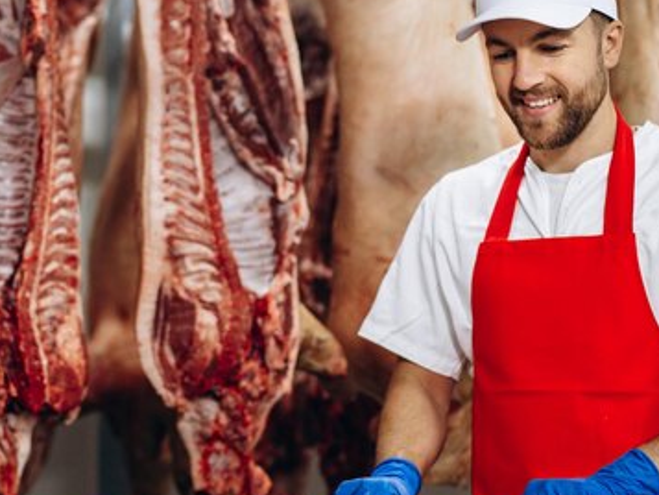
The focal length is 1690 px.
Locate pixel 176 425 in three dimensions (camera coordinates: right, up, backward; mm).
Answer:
(-288, -335, -3168)

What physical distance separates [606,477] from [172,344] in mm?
1212

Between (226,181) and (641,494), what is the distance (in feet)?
4.72

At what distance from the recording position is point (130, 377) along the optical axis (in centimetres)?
341

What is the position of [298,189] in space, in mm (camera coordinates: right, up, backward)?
(-62, 115, -3344)

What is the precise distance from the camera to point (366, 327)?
8.43 feet

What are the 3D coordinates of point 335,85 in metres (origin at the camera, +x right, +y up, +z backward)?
(0.01, 0.37, -3.89)

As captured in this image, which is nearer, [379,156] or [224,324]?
[224,324]

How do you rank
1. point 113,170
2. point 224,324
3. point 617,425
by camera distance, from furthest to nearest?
point 113,170 > point 224,324 > point 617,425

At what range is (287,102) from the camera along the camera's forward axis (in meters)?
3.36

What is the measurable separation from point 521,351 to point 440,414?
24 centimetres

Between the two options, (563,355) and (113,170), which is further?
(113,170)

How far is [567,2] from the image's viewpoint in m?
2.32

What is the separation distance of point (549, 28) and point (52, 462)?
2.07 m

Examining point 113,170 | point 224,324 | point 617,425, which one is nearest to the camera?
point 617,425

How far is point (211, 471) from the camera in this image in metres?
3.14

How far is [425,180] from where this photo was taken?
368cm

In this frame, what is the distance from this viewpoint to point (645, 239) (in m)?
2.31

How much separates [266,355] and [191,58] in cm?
59

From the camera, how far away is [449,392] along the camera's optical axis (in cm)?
257

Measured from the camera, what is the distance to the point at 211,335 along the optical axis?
10.2 ft

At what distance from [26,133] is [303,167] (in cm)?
59
